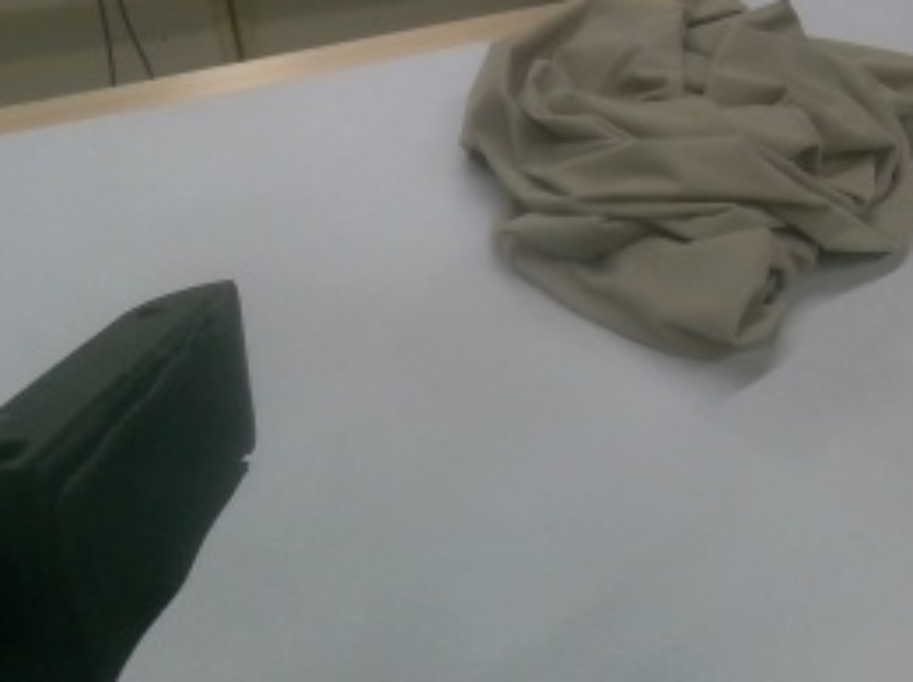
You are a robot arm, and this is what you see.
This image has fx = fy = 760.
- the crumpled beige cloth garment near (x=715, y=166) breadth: 7 in.
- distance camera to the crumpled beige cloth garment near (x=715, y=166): 10 in.
